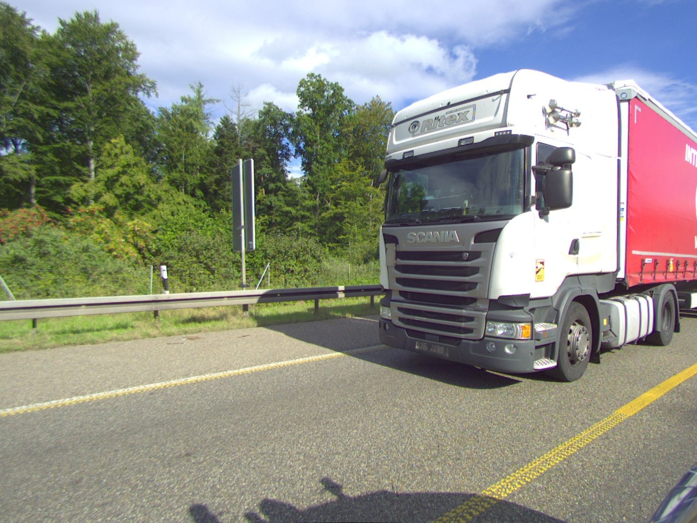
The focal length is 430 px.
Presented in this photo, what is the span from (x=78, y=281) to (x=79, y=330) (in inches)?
241

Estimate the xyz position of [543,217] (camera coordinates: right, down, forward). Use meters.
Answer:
(2.17, -0.47, 4.77)

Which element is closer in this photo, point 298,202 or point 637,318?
point 637,318

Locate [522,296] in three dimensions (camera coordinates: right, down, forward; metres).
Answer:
(1.90, 0.37, 4.71)

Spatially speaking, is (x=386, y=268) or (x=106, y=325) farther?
(x=106, y=325)

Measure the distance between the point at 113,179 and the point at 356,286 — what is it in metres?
23.7

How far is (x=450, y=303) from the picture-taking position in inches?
210

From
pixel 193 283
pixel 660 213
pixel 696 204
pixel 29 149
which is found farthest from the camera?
pixel 29 149

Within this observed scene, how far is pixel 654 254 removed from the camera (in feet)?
22.5

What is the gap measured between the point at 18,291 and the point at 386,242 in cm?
1253

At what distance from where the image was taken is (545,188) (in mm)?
4850

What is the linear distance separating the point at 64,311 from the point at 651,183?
9.92 m

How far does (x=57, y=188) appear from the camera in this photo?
167 feet

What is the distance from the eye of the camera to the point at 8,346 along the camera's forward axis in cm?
692

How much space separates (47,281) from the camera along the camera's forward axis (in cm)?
1119

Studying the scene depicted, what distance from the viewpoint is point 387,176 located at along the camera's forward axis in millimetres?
6108

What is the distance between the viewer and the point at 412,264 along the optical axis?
573cm

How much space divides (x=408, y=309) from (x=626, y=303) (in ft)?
11.1

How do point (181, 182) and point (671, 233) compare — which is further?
point (181, 182)

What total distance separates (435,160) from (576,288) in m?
2.85

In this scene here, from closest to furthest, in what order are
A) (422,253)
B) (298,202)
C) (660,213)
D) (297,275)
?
(422,253) → (660,213) → (297,275) → (298,202)

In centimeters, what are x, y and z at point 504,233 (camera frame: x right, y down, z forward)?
(168, -29, 463)

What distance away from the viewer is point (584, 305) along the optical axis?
5.43 metres
